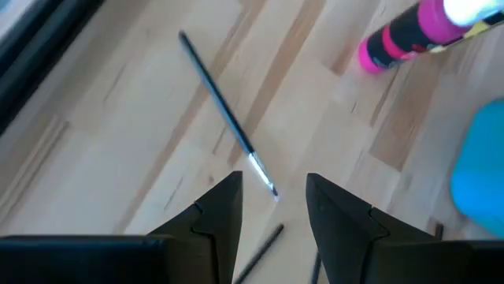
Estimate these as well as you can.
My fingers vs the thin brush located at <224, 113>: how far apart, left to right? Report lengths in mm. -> 32 left
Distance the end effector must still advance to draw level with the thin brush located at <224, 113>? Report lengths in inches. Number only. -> 3.6
